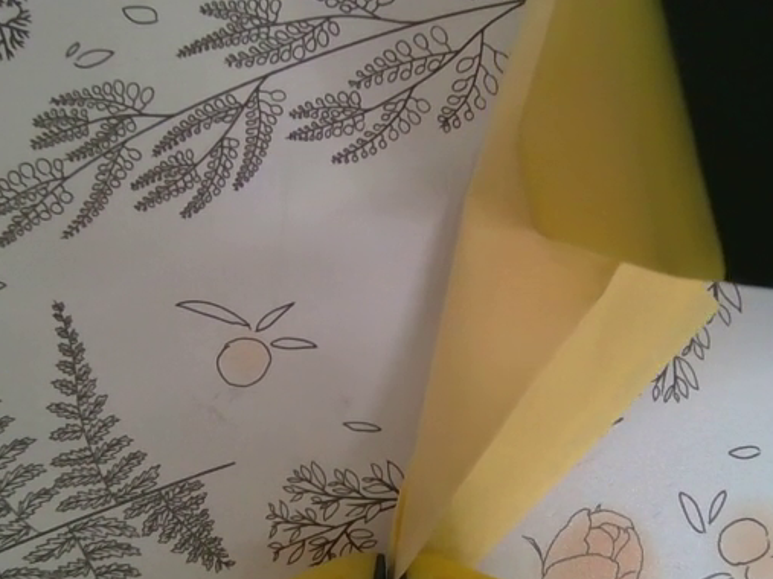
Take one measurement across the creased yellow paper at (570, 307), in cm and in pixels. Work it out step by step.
True span ~ 4.1 cm
Opposite edges: (450, 281), (692, 334)
Span in pixels = sqrt((692 - 450)**2 + (334 - 281)**2) = 248 px
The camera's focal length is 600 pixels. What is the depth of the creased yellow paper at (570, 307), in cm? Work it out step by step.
Depth = focal length * true span / span in pixels = 600 * 4.1 / 248 = 9.9 cm
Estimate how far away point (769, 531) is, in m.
0.098
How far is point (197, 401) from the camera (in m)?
0.094
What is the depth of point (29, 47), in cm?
9.4
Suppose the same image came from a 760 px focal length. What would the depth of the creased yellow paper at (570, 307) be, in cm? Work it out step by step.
Depth = focal length * true span / span in pixels = 760 * 4.1 / 248 = 12.6 cm
